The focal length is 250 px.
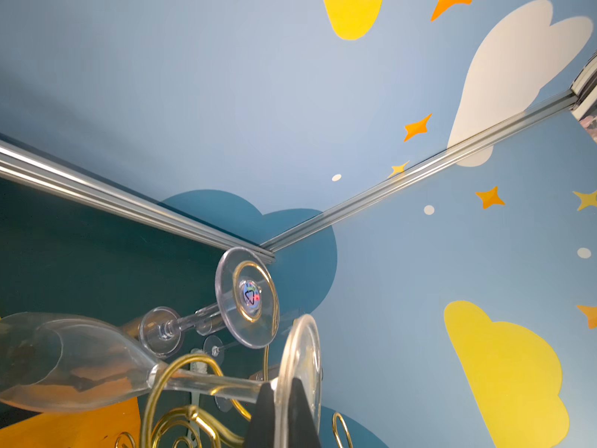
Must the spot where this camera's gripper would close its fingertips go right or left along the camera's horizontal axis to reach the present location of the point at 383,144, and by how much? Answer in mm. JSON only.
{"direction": "right", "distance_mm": 195}

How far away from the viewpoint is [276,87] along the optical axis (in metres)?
0.386

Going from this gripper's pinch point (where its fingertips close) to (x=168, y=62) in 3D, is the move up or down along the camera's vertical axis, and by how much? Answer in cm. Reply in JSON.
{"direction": "up", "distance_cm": 23.8}

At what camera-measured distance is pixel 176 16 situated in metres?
0.274

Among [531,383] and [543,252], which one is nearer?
[531,383]

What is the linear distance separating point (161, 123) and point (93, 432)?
407 mm

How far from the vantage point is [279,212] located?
0.728m

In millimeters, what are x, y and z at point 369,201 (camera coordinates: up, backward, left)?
(55, -782, -207)

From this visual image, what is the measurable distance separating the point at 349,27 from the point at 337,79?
67 millimetres

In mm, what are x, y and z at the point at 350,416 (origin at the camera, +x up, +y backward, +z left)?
(-502, -670, -142)

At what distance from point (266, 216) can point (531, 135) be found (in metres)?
0.685

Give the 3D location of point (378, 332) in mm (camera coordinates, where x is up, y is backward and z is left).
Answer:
(-287, -700, -220)

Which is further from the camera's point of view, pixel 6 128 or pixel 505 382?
pixel 505 382

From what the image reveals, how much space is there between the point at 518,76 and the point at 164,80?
2.093ft

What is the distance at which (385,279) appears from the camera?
0.728m

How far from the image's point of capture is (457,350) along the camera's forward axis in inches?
24.64

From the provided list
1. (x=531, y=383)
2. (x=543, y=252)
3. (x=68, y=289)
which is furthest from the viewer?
(x=543, y=252)

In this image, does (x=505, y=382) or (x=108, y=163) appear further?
(x=505, y=382)

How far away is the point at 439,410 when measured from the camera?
60.5 centimetres

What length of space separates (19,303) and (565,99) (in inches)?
43.24

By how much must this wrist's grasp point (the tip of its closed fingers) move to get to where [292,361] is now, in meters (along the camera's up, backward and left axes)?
(0.012, -0.001, -0.006)

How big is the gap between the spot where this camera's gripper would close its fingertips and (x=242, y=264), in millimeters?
112

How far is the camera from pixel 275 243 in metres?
0.870

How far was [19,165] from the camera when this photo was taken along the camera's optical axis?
11.97 inches

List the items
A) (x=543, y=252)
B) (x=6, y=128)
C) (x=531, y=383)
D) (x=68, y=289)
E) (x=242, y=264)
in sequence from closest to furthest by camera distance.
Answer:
(x=242, y=264) < (x=6, y=128) < (x=68, y=289) < (x=531, y=383) < (x=543, y=252)

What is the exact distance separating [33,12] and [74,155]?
7.05 inches

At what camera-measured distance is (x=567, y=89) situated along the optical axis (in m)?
0.650
